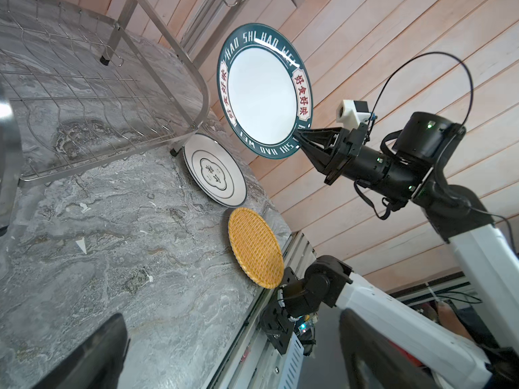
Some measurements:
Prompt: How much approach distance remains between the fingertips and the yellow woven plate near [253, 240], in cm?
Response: Roughly 35.8 centimeters ahead of the tips.

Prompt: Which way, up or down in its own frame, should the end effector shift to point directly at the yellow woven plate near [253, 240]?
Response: The gripper should go down.

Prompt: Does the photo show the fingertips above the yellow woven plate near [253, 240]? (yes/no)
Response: No.

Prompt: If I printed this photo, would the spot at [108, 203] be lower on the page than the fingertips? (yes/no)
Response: No.

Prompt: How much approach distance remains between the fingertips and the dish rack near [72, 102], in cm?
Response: Roughly 33.2 centimeters ahead of the tips.

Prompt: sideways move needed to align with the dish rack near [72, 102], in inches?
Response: 10.0 inches to the left, more or less.

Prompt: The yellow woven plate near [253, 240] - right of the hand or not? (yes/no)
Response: yes

